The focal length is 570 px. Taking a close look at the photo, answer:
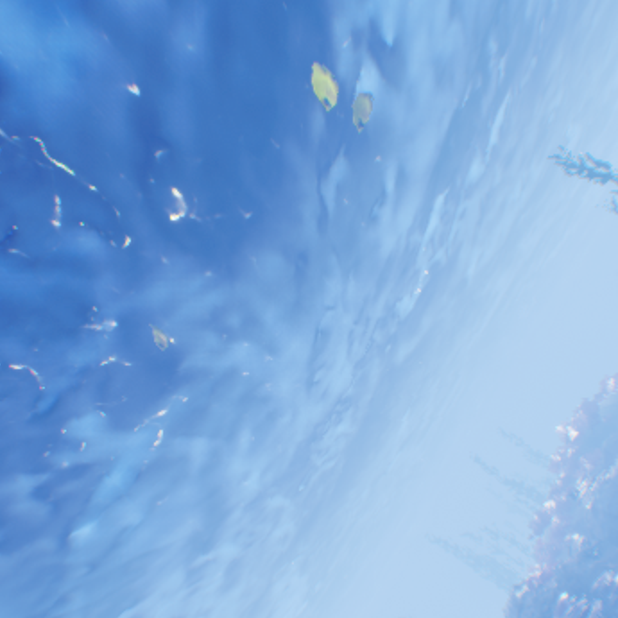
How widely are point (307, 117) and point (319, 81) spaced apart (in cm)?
432

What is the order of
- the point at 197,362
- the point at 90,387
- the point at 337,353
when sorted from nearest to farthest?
the point at 90,387, the point at 197,362, the point at 337,353

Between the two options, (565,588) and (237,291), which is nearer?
(237,291)

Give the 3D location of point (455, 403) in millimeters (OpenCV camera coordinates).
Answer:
(13687, 9014, 52107)

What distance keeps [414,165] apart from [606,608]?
567 inches

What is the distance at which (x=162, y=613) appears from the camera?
729 inches

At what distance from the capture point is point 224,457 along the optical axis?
17.0 meters

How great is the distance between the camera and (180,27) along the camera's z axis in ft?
29.9

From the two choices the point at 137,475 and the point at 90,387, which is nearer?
the point at 90,387

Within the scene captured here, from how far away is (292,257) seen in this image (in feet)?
48.9

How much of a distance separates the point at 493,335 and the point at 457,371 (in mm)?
8475

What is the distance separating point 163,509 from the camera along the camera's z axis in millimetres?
15338

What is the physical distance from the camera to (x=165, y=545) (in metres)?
16.4

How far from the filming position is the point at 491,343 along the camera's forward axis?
52003mm

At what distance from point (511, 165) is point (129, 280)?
22.8 meters

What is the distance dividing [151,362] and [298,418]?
9405 mm

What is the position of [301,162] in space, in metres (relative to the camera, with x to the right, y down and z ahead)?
(-0.14, -3.19, 13.33)

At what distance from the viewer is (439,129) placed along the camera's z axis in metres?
19.0

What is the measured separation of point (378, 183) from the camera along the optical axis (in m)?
17.1

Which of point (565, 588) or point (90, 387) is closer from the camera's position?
point (90, 387)

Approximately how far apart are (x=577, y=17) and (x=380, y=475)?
28046 mm

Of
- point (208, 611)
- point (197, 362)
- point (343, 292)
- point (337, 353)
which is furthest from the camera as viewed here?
point (208, 611)

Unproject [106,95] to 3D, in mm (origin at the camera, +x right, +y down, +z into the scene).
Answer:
(-2823, -2921, 8566)
